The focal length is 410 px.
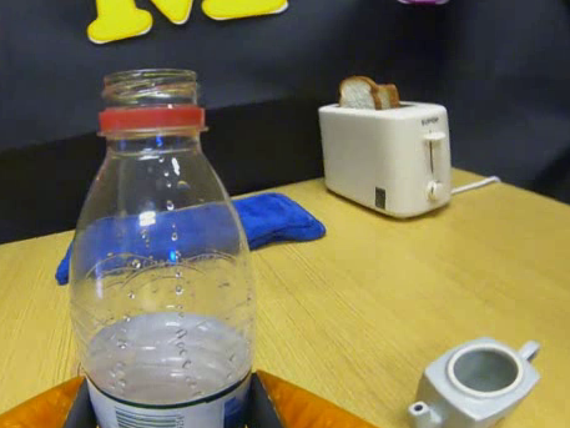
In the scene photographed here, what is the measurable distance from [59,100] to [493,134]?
799 millimetres

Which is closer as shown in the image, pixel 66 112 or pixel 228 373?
pixel 228 373

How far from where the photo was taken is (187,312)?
10.3 cm

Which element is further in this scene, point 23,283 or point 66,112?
point 66,112

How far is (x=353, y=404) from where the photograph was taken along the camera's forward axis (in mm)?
237

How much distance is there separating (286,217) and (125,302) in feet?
1.322

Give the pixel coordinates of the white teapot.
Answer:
(474,386)

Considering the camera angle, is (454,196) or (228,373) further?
(454,196)

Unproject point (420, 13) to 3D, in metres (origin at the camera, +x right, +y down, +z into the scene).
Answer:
(0.295, -0.430, 0.659)

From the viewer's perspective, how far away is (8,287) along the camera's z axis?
42.4 cm

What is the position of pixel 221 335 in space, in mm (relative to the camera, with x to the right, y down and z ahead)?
(-17, 40, 109)

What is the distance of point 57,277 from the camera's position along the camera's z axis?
1.430ft

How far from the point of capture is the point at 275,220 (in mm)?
492

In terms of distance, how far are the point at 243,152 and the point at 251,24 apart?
0.245 m

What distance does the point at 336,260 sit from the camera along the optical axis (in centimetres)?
44.0

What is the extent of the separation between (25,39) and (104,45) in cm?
14.1

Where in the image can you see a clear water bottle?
(160, 310)

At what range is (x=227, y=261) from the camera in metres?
0.112

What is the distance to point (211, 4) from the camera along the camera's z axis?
554 mm
